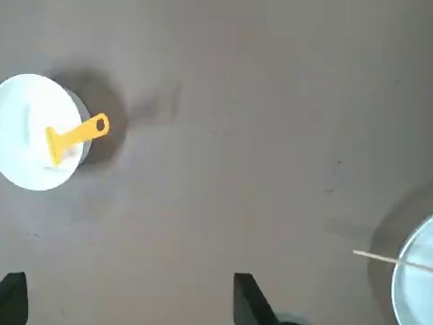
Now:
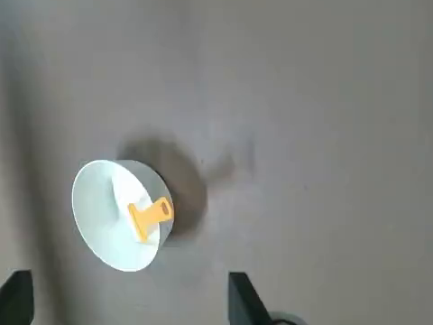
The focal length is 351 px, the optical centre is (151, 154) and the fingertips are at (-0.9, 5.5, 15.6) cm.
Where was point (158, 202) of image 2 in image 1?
[93, 119]
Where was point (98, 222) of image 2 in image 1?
[8, 141]
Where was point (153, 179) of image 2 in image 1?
[81, 105]
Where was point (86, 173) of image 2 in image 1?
[10, 86]
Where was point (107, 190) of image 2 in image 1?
[24, 110]
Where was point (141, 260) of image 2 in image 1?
[48, 182]
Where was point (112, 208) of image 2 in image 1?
[24, 130]
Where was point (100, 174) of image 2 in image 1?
[24, 90]
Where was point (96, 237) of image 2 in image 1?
[4, 155]
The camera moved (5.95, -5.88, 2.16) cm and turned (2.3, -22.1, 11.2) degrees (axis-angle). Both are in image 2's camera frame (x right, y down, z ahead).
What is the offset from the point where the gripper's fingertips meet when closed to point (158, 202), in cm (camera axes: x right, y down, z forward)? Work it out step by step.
In image 1: (93, 119)
Lens distortion: small
With the camera's turn undone = (93, 119) rotated by (-2.3, 22.1, -11.2) degrees = (225, 132)
Parallax in y = 132 - 202 = -70 px
Pixels from centre = 132 - 154 = -22 px
Depth = (focal length * move down - pixels from centre * move ahead) / parallax = (351 * (-5.88) - (-22) * 2.16) / (-70) = (-2063.88 - (-47.52)) / (-70) = -2016.36 / (-70) = 28.8 cm
Right of the camera = (x - centre x) * depth / focal length = (158 - 151) * 28.8 / 351 = 0.6 cm
Down from the camera = (y - centre y) * depth / focal length = (202 - 154) * 28.8 / 351 = 3.9 cm
From the fingertips = (right, down, depth) - fingertips = (0.6, 3.9, 28.8) - (-0.9, 5.5, 15.6) = (1.5, -1.6, 13.2) cm
Between the fingers? no
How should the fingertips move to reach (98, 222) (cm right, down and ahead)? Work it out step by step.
In image 1: (8, 141)
Lens distortion: small
With the camera's turn undone = (8, 141) rotated by (-2.3, 22.1, -11.2) degrees = (151, 169)
Parallax in x = 151 - 98 = 53 px
Pixels from centre = 151 - 151 = 0 px
Depth = (focal length * move right - pixels from centre * move ahead) / parallax = (351 * 5.95 - 0 * 2.16) / 53 = (2088.45 - 0) / 53 = 2088.45 / 53 = 39.4 cm
Right of the camera = (x - centre x) * depth / focal length = (98 - 151) * 39.4 / 351 = -5.9 cm
Down from the camera = (y - centre y) * depth / focal length = (222 - 154) * 39.4 / 351 = 7.6 cm
From the fingertips = (right, down, depth) - fingertips = (-5.9, 7.6, 39.4) - (-0.9, 5.5, 15.6) = (-5.0, 2.1, 23.8) cm
Between the fingers? no
